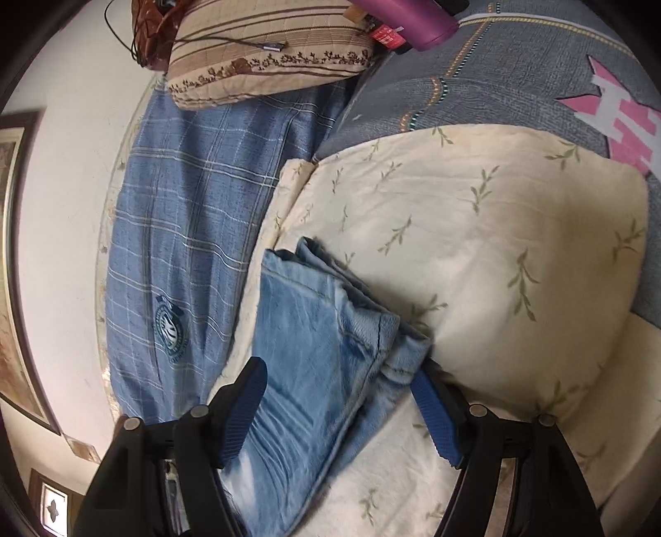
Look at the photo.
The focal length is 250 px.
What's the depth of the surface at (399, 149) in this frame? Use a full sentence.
The range from the camera to the surface at (399, 149) is 6 in.

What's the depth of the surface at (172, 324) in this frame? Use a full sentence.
The range from the camera to the surface at (172, 324) is 19 in.

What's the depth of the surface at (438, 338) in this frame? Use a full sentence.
The range from the camera to the surface at (438, 338) is 4 in.

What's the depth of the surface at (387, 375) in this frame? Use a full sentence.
The range from the camera to the surface at (387, 375) is 4 in.

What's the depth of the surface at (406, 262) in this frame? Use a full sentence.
The range from the camera to the surface at (406, 262) is 5 in.

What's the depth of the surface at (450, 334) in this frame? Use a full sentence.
The range from the camera to the surface at (450, 334) is 4 in.

